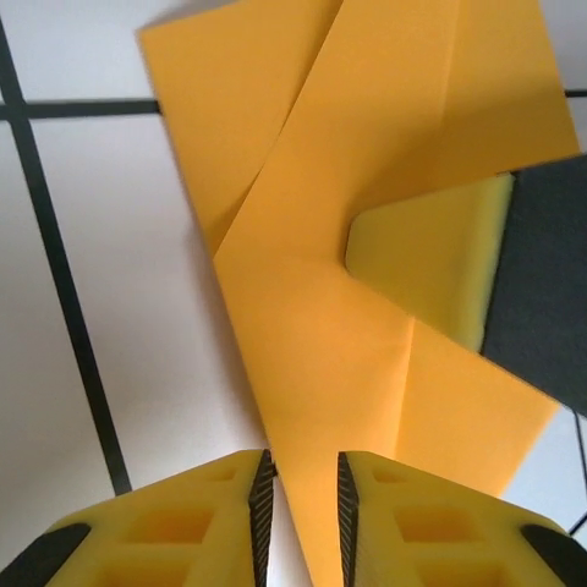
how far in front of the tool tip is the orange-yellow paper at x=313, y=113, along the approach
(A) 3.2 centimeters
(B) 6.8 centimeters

B

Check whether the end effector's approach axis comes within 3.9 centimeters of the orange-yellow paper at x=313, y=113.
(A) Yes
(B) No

B

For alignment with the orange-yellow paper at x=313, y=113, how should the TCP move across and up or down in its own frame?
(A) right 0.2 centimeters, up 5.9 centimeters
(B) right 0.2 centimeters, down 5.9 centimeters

A

